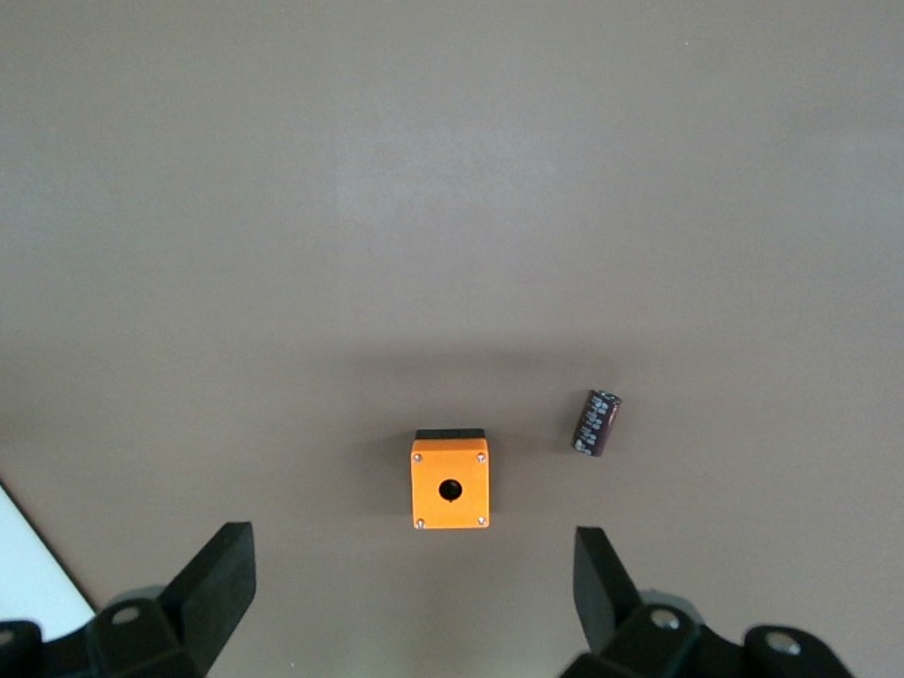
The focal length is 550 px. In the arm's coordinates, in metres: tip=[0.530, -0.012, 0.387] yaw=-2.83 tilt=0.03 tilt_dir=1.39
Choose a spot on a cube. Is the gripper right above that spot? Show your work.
Cube: at (449, 488)
Where the gripper would land: (445, 347)
Gap right in the picture ≈ 0.003 m
Gap up in the picture ≈ -0.129 m
Picture right, in the arm's axes = (cos(yaw), sin(yaw)) = (cos(-2.83), sin(-2.83)) = (-0.952, -0.307)
Picture up, in the arm's axes = (-sin(yaw), cos(yaw)) = (0.307, -0.952)
Move = gap right × picture right + gap up × picture up = 0.003 × (-0.952, -0.307) + (-0.129) × (0.307, -0.952) = (-0.042, 0.122) m
Target = tip + move = (0.530, -0.012) + (-0.042, 0.122) = (0.488, 0.110) m
Length of the move = √((-0.042)² + 0.122²) = 0.129 m
Lined up (within 0.02 m)? 0.129 ≥ 0.02, so no
